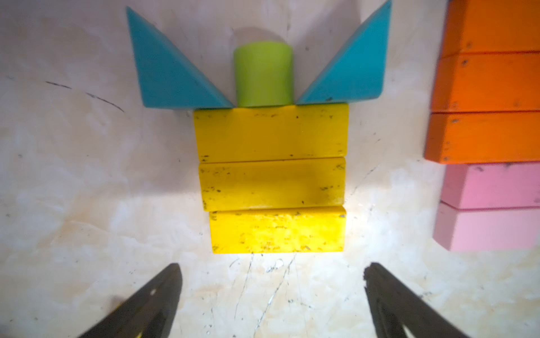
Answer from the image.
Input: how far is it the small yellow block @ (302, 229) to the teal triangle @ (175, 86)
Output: approx. 107 mm
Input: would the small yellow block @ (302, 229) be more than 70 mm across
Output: nope
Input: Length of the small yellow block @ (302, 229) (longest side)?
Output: approx. 89 mm
